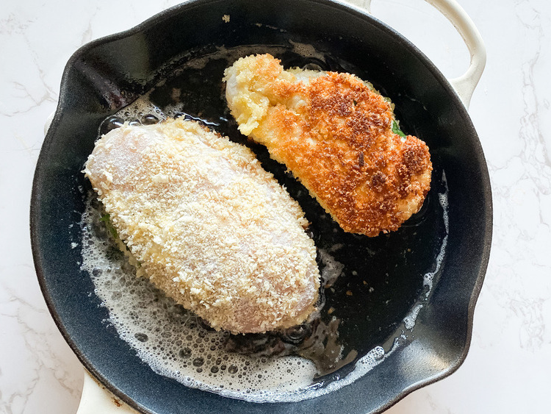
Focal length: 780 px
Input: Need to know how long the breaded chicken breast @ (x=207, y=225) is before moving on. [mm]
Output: 165 millimeters
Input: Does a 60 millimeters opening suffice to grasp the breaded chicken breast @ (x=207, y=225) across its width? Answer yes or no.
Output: no
